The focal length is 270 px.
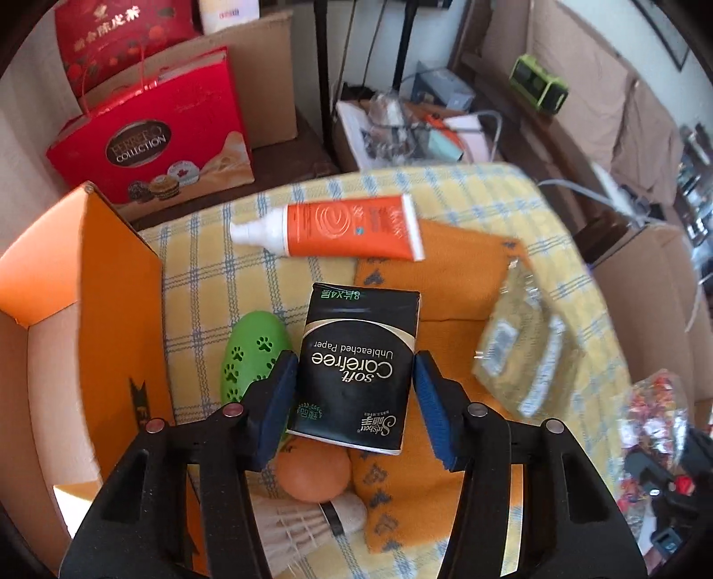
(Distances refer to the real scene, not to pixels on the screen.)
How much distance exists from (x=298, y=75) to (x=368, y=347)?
765 mm

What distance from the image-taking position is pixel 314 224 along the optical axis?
161 mm

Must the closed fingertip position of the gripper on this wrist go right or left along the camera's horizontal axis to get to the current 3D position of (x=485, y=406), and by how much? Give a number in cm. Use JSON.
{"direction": "right", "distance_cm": 4.3}

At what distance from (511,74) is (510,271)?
2.027ft

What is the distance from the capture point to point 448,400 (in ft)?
0.27

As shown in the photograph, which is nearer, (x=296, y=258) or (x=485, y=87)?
(x=296, y=258)

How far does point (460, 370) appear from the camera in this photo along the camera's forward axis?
0.15 meters

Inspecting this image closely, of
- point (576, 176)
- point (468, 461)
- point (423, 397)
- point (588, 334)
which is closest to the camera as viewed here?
point (468, 461)

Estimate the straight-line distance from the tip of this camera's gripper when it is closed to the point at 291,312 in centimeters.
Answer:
5.9

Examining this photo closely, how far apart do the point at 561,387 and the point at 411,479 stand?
4.98 inches

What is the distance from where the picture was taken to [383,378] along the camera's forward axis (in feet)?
0.35

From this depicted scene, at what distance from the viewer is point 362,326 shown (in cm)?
11.6

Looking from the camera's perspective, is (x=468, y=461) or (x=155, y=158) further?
(x=155, y=158)

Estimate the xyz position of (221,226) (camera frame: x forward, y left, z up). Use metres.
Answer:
(0.190, 0.102, 0.046)

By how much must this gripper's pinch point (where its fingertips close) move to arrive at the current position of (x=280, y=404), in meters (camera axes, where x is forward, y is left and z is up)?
(-0.042, 0.026, -0.007)

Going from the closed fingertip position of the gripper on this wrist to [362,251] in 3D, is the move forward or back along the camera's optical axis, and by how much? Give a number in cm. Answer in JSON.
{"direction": "forward", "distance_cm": 4.1}

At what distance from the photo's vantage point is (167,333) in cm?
15.6

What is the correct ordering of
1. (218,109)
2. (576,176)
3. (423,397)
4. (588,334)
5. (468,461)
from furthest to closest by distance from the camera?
1. (576,176)
2. (218,109)
3. (588,334)
4. (423,397)
5. (468,461)

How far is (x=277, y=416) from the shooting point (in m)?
0.08

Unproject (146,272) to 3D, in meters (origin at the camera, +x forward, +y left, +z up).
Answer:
(0.141, 0.135, 0.009)

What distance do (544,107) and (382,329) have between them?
0.60 m

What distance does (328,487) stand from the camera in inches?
4.19

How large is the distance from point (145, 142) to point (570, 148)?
0.71 meters

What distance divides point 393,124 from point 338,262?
37.3 centimetres

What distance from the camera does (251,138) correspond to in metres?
0.44

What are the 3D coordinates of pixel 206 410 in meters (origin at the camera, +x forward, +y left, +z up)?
(0.140, 0.091, -0.076)

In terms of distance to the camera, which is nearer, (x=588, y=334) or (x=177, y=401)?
(x=177, y=401)
